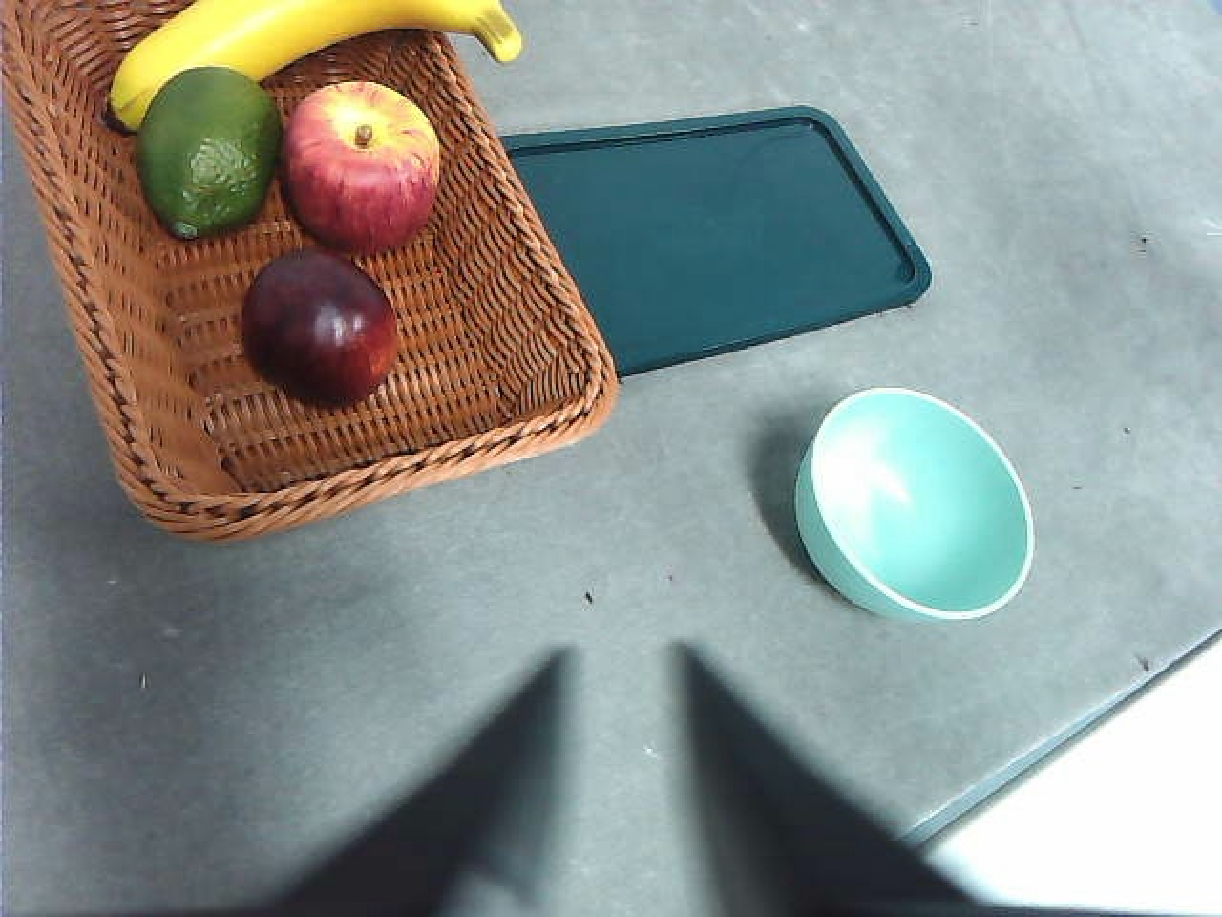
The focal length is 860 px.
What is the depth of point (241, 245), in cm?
41.4
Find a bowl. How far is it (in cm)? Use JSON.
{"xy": [915, 505], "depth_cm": 48.6}
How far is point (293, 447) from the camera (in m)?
0.38
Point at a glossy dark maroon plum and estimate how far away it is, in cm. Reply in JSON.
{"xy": [319, 325], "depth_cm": 34.6}
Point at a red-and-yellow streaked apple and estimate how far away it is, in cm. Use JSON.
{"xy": [359, 167], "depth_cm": 37.6}
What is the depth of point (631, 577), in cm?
41.1
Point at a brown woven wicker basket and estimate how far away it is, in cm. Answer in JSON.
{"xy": [539, 325], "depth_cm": 40.2}
